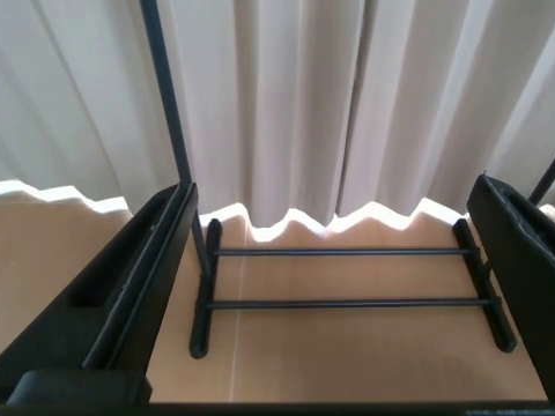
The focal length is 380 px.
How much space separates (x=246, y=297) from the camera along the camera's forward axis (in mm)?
1014

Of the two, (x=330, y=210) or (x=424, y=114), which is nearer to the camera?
(x=424, y=114)

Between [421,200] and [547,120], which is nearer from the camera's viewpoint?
[547,120]

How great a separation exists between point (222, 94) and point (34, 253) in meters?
0.74

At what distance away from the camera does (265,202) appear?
1.10m

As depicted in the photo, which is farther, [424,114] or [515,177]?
[515,177]

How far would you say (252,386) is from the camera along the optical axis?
0.85 metres

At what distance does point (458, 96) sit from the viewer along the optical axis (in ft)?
2.98

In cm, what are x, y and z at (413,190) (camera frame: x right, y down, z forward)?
(39.7, -5.3, 108.0)

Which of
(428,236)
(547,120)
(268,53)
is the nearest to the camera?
(268,53)

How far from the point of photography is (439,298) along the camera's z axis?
990 mm

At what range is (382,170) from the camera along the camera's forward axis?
1092 mm

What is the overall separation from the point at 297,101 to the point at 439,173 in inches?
19.66

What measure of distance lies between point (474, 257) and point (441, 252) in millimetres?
92

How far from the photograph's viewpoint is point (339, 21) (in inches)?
29.46

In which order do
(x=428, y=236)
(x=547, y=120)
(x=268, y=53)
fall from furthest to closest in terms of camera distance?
1. (x=428, y=236)
2. (x=547, y=120)
3. (x=268, y=53)

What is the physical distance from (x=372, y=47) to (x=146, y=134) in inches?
23.67

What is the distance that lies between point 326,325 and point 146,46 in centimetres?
76.7

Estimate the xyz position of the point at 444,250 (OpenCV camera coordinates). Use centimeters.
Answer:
(49.4, 12.5, 108.5)

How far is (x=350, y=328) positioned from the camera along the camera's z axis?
943mm

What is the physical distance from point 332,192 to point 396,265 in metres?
0.28

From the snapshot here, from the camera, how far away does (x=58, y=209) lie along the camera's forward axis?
49.82 inches

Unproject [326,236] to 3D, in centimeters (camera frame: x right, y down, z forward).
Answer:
(15.2, 8.6, 115.1)
